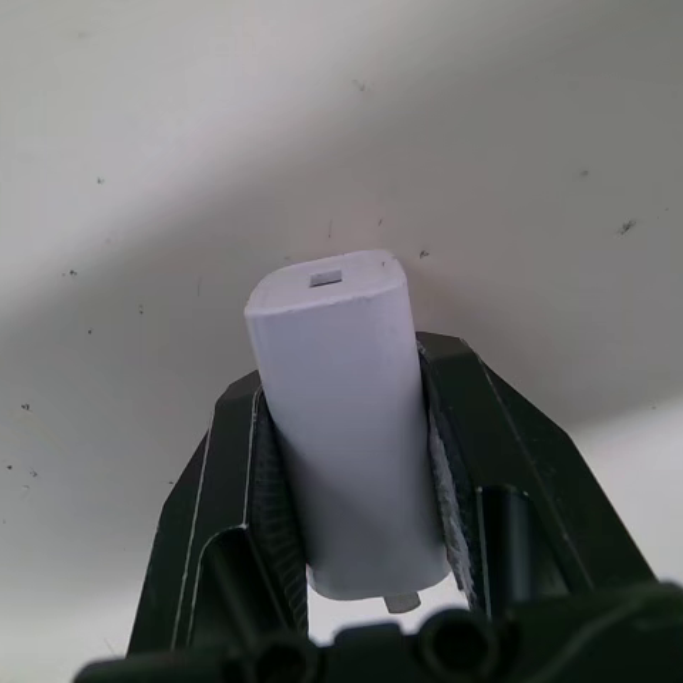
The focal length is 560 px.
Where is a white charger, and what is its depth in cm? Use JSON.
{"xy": [342, 427], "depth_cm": 7.5}
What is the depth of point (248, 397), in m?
0.08
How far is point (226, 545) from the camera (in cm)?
6.4
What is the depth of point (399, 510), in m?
0.08
